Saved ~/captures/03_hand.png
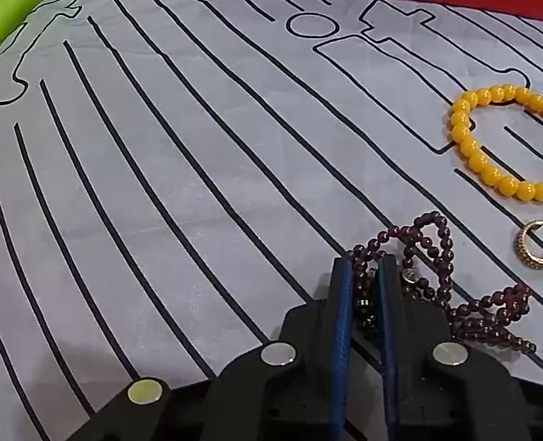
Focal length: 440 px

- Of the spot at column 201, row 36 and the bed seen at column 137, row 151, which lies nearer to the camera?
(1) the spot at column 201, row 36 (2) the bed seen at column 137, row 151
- (2)
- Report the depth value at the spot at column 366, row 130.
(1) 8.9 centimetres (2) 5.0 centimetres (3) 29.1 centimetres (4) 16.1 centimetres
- (4)
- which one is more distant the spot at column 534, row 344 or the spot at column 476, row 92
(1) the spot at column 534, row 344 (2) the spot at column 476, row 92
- (2)
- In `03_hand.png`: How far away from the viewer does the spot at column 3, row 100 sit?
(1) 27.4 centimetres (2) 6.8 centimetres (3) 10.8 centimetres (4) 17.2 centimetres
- (4)
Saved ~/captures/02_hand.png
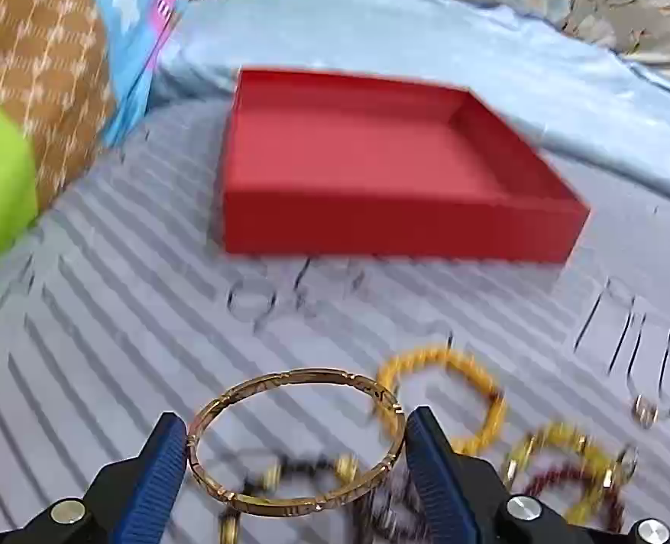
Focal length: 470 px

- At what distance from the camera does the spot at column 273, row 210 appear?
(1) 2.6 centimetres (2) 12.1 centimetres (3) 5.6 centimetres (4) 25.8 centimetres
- (4)
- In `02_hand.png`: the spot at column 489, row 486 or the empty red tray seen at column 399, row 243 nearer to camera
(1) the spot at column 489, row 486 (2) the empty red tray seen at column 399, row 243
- (1)
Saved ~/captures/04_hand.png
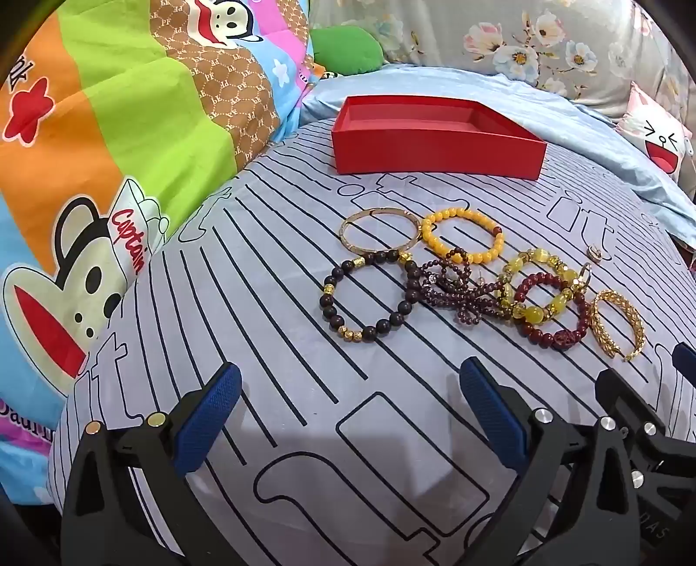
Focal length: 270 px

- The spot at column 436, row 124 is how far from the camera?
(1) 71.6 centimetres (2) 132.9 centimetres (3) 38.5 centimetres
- (3)
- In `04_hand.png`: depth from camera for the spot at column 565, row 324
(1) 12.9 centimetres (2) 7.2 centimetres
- (1)
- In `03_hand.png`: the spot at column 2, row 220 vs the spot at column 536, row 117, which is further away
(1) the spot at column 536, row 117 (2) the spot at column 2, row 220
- (1)
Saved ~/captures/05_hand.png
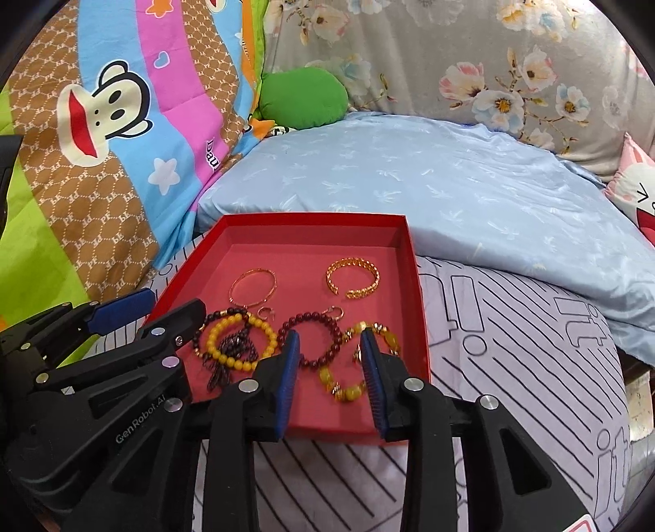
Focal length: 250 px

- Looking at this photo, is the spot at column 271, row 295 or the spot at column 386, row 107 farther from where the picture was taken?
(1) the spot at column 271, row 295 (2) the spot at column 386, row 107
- (2)
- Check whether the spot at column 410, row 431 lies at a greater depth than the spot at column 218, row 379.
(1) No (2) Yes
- (1)
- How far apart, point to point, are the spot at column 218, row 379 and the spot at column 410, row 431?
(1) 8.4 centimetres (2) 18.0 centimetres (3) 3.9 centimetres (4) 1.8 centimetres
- (2)
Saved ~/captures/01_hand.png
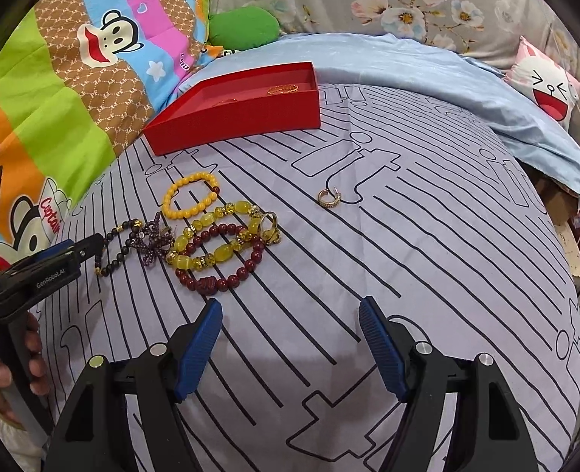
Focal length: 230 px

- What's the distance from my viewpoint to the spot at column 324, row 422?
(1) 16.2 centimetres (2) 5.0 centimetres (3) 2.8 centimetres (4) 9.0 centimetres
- (4)
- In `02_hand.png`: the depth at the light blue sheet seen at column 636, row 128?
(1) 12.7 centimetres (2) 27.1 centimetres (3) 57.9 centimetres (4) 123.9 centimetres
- (3)
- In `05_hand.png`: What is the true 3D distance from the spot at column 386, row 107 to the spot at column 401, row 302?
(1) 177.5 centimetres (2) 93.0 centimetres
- (2)
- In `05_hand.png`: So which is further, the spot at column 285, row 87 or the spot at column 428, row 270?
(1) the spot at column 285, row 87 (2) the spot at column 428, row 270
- (1)
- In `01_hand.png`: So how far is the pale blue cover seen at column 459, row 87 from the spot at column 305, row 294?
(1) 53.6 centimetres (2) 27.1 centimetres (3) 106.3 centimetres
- (1)
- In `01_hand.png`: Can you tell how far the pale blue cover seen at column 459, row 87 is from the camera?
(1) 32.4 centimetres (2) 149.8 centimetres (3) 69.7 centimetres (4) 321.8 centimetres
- (1)
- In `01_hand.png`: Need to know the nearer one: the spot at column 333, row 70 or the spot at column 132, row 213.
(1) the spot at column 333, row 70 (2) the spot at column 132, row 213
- (2)
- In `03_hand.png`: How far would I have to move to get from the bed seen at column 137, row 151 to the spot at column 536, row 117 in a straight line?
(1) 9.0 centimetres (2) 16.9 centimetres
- (2)
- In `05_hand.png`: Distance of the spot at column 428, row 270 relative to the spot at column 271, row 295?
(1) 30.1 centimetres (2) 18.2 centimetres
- (2)
